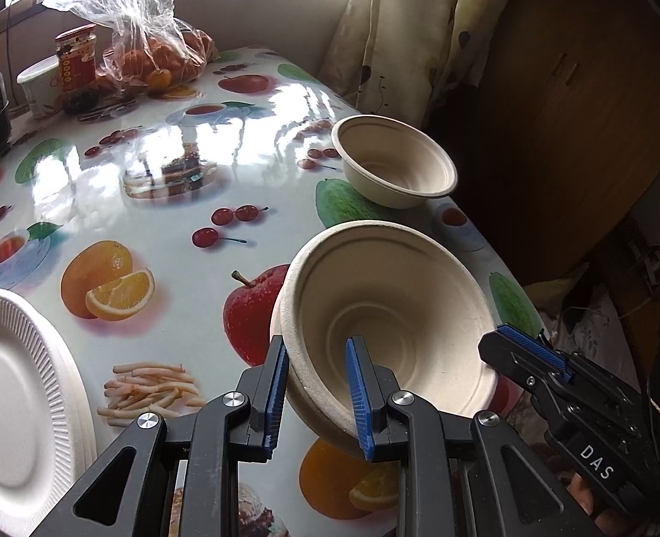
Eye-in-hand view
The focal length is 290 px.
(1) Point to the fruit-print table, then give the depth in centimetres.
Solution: (177, 182), 22.4 cm
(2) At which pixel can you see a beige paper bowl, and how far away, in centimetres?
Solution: (391, 313), 18.1 cm
